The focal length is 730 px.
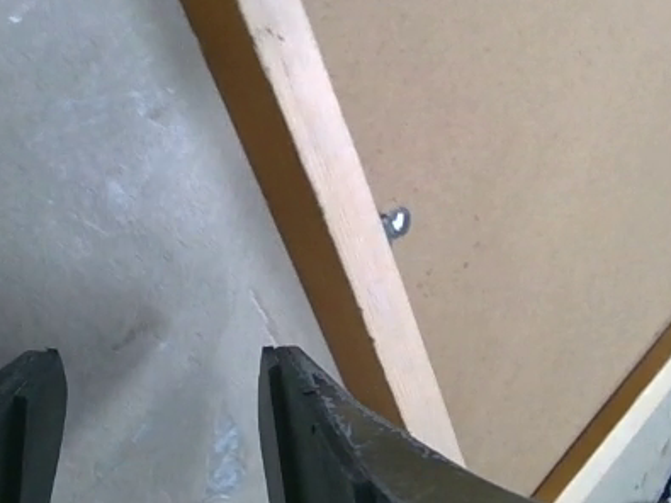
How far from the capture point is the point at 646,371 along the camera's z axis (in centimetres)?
29.8

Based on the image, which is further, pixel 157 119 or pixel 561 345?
pixel 561 345

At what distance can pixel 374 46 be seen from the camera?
18.0cm

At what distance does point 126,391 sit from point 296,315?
0.164ft

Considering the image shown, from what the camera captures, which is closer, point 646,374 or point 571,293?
point 571,293

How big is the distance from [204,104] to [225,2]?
2.6 cm

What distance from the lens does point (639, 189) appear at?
0.915 ft

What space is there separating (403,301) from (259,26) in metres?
0.08

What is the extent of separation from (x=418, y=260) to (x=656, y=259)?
5.25 inches

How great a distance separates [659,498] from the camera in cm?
37.3

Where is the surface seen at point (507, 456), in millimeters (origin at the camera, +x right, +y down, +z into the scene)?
(53, 66, 250)

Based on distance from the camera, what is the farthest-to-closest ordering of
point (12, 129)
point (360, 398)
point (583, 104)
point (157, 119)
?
point (583, 104), point (360, 398), point (157, 119), point (12, 129)

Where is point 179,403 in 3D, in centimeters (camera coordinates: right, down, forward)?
(-3.7, 3.6, 16.9)

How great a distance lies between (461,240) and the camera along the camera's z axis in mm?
215

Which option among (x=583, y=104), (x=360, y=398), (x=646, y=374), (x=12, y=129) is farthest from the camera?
(x=646, y=374)

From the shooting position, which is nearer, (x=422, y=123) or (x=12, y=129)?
(x=12, y=129)

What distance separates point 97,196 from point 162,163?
1.7 centimetres

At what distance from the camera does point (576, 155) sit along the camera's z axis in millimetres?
248

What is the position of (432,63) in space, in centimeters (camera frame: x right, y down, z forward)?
(2.4, -4.9, 19.6)

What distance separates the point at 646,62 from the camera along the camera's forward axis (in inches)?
10.56

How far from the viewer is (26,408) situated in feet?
0.35

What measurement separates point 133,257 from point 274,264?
4.0 cm

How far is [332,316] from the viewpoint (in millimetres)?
188
